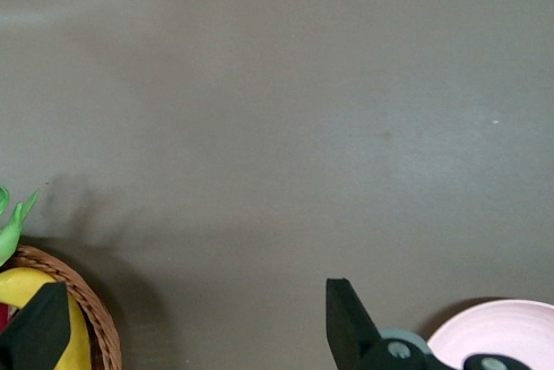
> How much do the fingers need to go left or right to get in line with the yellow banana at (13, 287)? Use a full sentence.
The lateral move that lines the hand up with the yellow banana at (13, 287) is 18.1 cm to the left.
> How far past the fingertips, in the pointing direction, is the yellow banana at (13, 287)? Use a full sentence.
Only counting the approach direction, the yellow banana at (13, 287) is forward of the fingertip plane by 22.0 cm.
